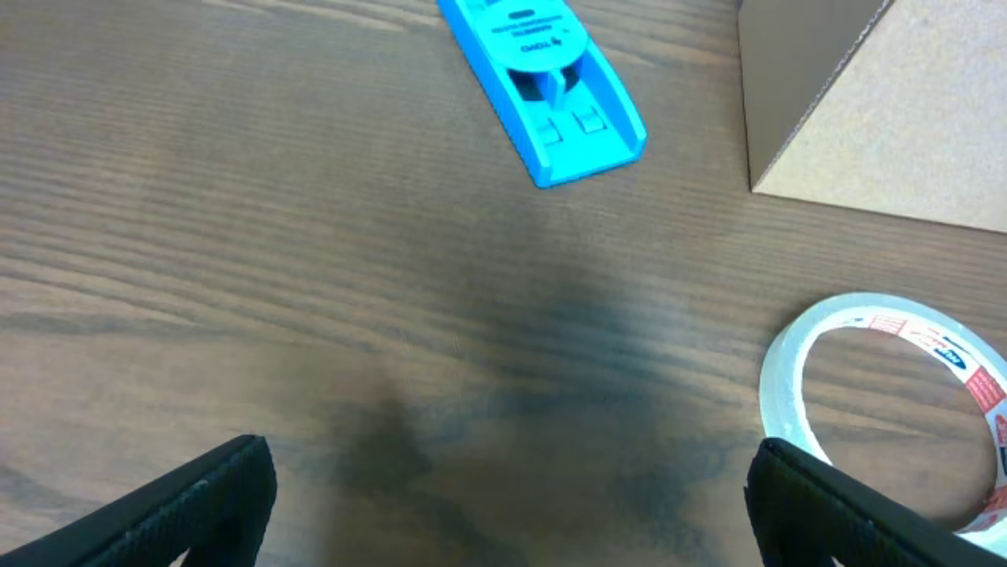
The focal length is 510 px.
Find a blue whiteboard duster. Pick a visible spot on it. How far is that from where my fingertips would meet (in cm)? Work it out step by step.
Where the fingertips would meet: at (502, 465), depth ≈ 9.5 cm
Blue whiteboard duster: at (554, 88), depth ≈ 23.2 cm
Ahead = object depth - fingertip depth = 23.2 - 9.5 = 13.7 cm
Right of the fingertips ≈ 2.2 cm
Down from the fingertips ≈ -12.3 cm
Total distance = sqrt(ahead^2 + right^2 + down^2) = sqrt(13.7^2 + 2.2^2 + (-12.3)^2) = 18.5 cm
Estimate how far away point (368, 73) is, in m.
0.254
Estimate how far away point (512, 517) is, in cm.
16.2
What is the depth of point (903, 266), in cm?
21.5
